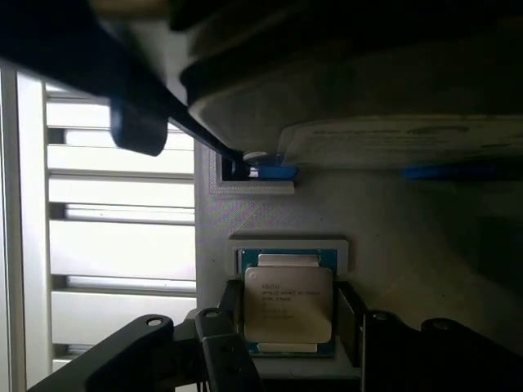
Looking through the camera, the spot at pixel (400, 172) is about 6.2 inches away.
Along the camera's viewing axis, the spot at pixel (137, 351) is 3.4 inches out.
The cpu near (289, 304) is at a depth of 5.8 inches.
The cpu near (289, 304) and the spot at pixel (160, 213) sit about 3.2 inches from each other.
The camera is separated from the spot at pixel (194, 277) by 6.8 inches.
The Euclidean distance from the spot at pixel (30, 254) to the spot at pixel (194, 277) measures 3.6 inches.
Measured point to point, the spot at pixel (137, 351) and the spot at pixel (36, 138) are 5.5 inches apart.
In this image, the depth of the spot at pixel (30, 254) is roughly 6.9 inches.
